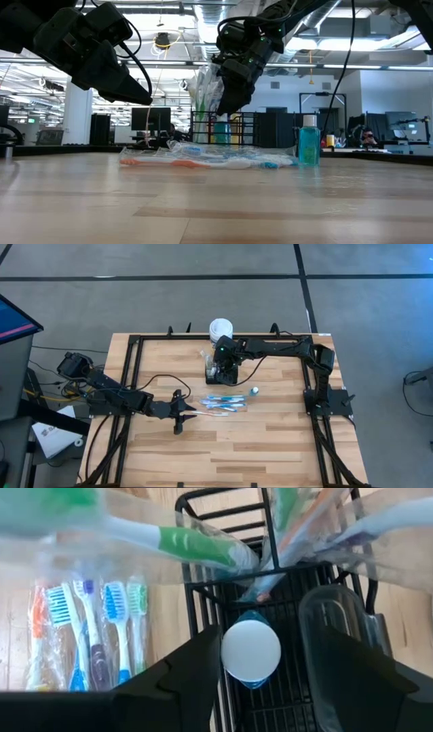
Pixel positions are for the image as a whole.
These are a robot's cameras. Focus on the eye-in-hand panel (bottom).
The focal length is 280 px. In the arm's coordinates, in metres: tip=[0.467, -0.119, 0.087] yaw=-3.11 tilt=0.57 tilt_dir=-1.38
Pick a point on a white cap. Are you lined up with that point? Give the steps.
White cap: pixel (251, 649)
Going straight down, the gripper lands at: (270, 636)
Offset right in the picture ≈ -0.006 m
Offset up in the picture ≈ -0.005 m
Picture right, in the arm's axes = (cos(yaw), sin(yaw)) = (cos(-3.11), sin(-3.11)) = (-1.000, -0.032)
Picture up, in the arm's axes = (-sin(yaw), cos(yaw)) = (0.032, -1.000)
Move = offset right × picture right + offset up × picture up = -0.006 × (-1.000, -0.032) + (-0.005) × (0.032, -1.000) = (0.006, 0.005) m
Goal = tip + move = (0.467, -0.119) + (0.006, 0.005) = (0.473, -0.114) m
Distance to move = √(0.006² + 0.005²) = 0.008 m
Lined up (within 0.02 m)? 0.008 < 0.02, so yes
